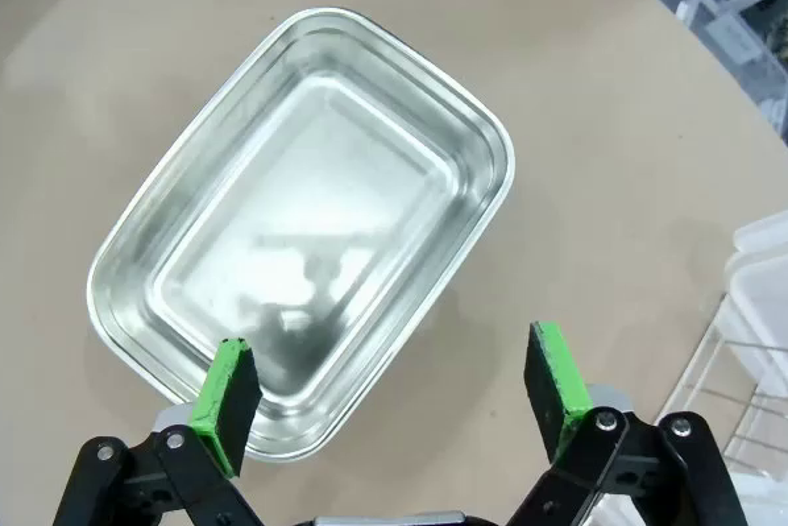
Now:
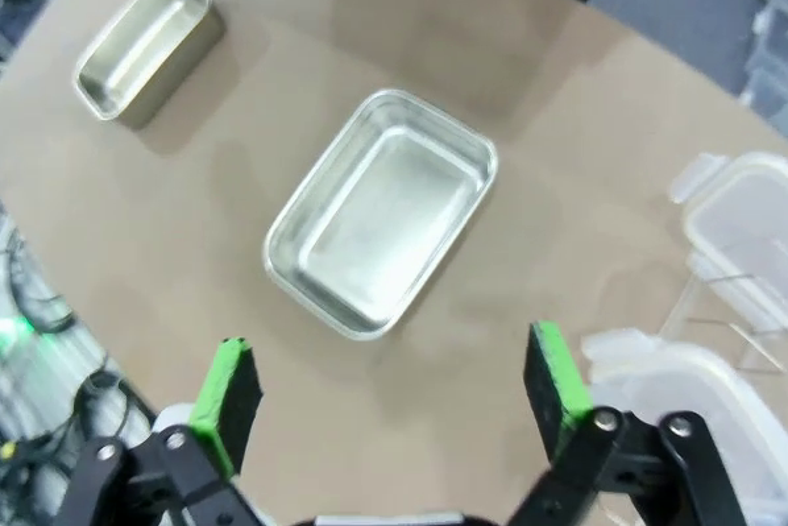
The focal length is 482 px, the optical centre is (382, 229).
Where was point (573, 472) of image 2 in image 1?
on the gripper
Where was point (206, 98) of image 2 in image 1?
[25, 6]
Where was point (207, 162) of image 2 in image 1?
[12, 112]
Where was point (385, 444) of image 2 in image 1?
out of view
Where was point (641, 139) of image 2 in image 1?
[669, 141]
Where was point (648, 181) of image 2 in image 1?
[675, 201]
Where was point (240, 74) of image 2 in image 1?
out of view
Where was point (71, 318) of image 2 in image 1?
out of view
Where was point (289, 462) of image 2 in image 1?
out of view
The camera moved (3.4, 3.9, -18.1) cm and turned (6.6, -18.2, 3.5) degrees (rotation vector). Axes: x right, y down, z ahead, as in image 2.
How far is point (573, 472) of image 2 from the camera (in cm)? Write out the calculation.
Same point in image 1: it moves with the camera, so can't triangulate
Depth by eye: about 7.6 cm
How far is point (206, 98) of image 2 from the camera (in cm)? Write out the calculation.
Same point in image 1: (25, 6)
Lens distortion: too large to triangulate
Depth by eye: about 49.4 cm
